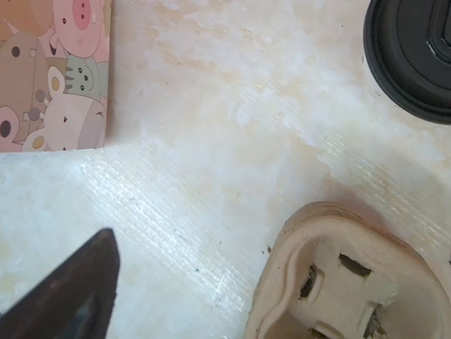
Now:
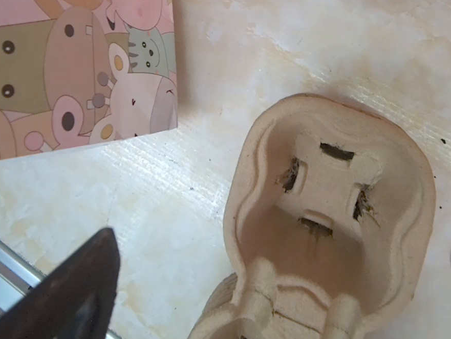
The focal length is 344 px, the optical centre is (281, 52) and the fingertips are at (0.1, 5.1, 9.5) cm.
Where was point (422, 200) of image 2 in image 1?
out of view
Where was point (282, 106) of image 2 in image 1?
[317, 223]
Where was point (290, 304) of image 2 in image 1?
out of view
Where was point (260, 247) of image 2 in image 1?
out of view
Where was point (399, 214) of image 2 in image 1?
out of view
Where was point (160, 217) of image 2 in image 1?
[160, 295]
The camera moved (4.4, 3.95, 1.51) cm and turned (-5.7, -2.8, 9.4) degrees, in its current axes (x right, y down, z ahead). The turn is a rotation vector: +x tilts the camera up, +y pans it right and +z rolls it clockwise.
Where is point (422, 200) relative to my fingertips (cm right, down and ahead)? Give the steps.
Match in image 1: out of view, so can't triangulate
Estimated depth ~ 18.4 cm
Right of the camera ~ 7.5 cm
Down from the camera ~ 7.4 cm
Offset = (right, down, depth) - fingertips = (7.5, 7.4, 18.4) - (0.1, 5.1, 9.5) = (7.4, 2.3, 8.9) cm
Would the fingertips close on that exact spot? no
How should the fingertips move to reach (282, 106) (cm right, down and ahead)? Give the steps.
Match in image 1: (317, 223)
Lens distortion: small
Without the rotation = (317, 223) rotated by (5.7, 2.8, -9.4) degrees = (356, 174)
Shift in x = 356 - 282 = 74 px
Pixels from centre = 356 - 281 = 75 px
Depth = (focal length * move right - pixels from centre * move ahead) / shift = (344 * 4.4 - 75 * 1.51) / 74 = (1513.6 - 113.25) / 74 = 1400.35 / 74 = 18.9 cm
Right of the camera ~ 0.1 cm
Down from the camera ~ 2.8 cm
Offset = (right, down, depth) - fingertips = (0.1, 2.8, 18.9) - (0.1, 5.1, 9.5) = (0.0, -2.3, 9.4) cm
Would the fingertips close on that exact spot? no
